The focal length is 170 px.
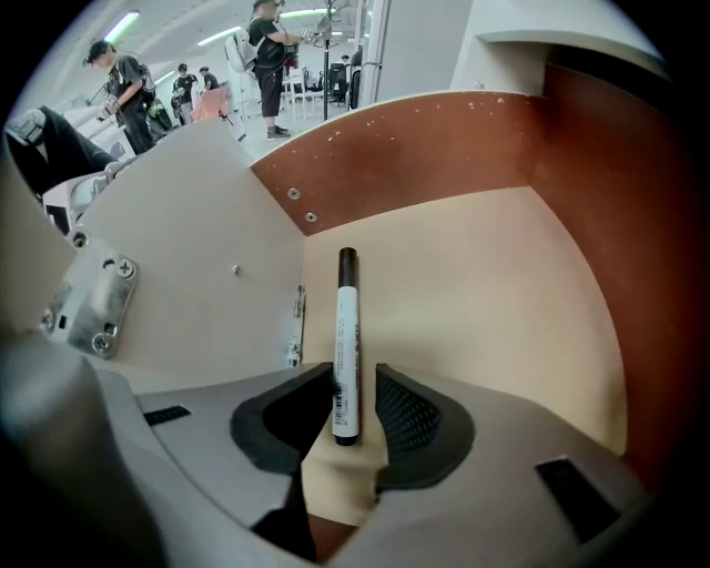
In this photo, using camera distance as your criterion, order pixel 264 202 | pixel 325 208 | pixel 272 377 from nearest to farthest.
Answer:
pixel 272 377 → pixel 264 202 → pixel 325 208

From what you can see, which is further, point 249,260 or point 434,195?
point 434,195

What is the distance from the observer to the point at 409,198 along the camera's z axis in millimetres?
132

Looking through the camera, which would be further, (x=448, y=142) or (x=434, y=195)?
(x=434, y=195)

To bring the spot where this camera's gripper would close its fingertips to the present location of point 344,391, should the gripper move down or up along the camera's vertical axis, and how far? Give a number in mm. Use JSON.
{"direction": "down", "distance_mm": 21}

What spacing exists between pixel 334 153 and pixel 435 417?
16.2 cm

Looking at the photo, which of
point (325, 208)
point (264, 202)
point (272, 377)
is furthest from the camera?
point (325, 208)

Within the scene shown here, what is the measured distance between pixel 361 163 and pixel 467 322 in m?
0.13

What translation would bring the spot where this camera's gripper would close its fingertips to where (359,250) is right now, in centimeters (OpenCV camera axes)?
(1.2, -8.1, 3.8)

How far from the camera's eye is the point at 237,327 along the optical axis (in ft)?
0.29

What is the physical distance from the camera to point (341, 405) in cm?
9.8

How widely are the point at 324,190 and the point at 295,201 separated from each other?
0.03 meters

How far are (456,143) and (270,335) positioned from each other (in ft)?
0.64

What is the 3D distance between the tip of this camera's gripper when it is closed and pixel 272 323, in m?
0.06

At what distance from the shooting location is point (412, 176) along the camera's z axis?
116mm

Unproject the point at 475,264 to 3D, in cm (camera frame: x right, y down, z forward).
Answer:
(8.4, -1.2, 10.1)

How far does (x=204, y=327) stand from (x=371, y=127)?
0.518ft

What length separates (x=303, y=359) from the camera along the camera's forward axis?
0.421 ft

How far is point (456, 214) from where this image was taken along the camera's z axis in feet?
0.39

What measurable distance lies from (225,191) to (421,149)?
0.462ft

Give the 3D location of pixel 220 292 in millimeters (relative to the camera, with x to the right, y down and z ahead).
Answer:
(-78, 6, 83)

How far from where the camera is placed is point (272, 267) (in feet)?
0.41

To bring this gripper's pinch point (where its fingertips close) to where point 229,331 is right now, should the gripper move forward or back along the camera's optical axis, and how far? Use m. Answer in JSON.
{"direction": "back", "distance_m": 0.023}

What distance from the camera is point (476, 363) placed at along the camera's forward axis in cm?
8.2

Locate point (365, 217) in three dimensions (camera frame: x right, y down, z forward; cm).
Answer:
(1.1, -6.1, 15.4)

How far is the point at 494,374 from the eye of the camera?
0.07 meters

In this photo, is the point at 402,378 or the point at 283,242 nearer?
the point at 402,378
